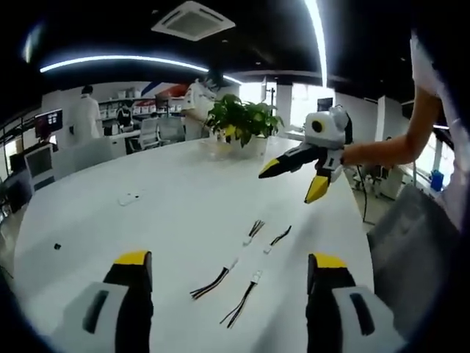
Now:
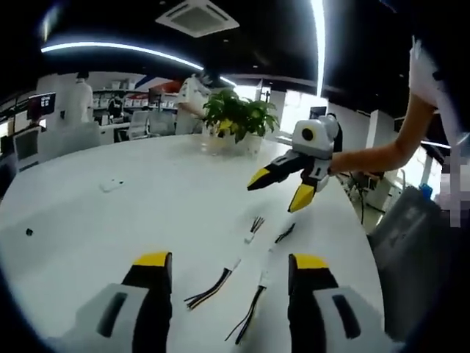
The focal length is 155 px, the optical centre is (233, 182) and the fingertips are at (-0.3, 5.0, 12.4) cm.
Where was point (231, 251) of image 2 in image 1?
[231, 252]
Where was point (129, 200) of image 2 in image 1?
[145, 212]
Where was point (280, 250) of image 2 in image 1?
[275, 251]
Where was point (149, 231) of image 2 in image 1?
[163, 238]
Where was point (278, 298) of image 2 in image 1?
[267, 293]
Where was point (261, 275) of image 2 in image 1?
[253, 273]
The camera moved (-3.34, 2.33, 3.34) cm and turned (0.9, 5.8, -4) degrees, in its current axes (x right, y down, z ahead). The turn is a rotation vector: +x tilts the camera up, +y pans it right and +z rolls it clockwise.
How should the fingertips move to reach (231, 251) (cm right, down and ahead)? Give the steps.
Same point in image 1: (231, 252)
Lens distortion: small
Without the rotation = (231, 252) rotated by (-0.9, -5.8, 4) degrees = (210, 255)
Parallax in x = 210 - 231 = -21 px
Pixels from centre = 210 - 233 = -23 px
Depth = (focal length * move right - pixels from centre * move ahead) / parallax = (155 * (-3.34) - (-23) * 3.34) / (-21) = (-517.7 - (-76.82)) / (-21) = -440.88 / (-21) = 21.0 cm
Right of the camera: about -0.4 cm
Down from the camera: about 10.1 cm
From the fingertips = (right, down, depth) - fingertips = (-0.4, 10.1, 21.0) - (-0.3, 5.0, 12.4) = (-0.1, 5.1, 8.6) cm
Between the fingers? no
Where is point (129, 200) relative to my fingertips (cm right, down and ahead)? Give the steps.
Same point in image 1: (145, 212)
Lens distortion: too large to triangulate
Depth by eye: about 26.2 cm
Right of the camera: about -21.2 cm
Down from the camera: about 3.7 cm
From the fingertips = (right, down, depth) - fingertips = (-21.2, 3.7, 26.2) - (-0.3, 5.0, 12.4) = (-20.9, -1.3, 13.8) cm
Between the fingers? no
